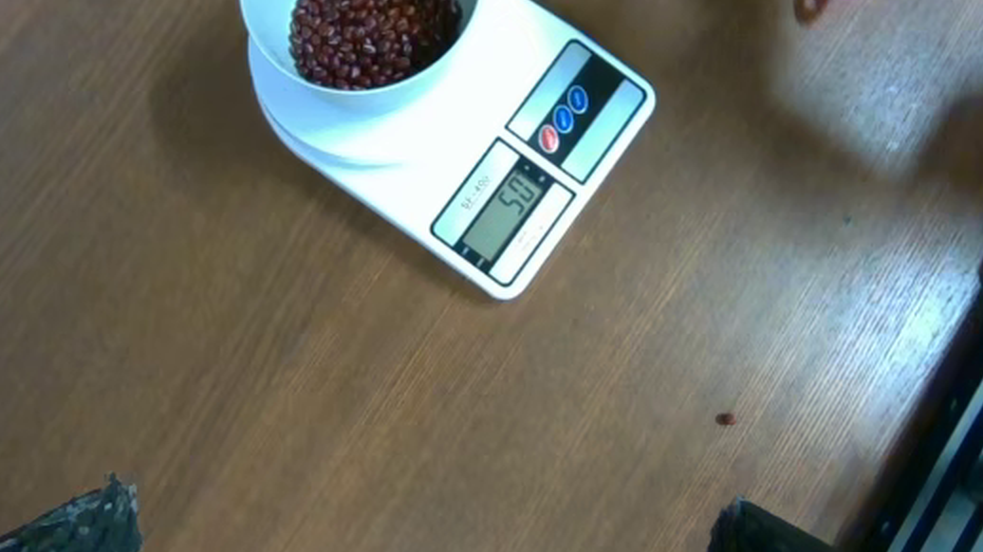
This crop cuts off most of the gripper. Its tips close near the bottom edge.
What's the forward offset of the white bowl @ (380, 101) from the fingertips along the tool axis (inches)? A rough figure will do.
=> 10
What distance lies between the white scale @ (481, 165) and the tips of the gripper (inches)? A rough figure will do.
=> 11
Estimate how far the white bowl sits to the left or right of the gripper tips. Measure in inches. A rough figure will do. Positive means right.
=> -1
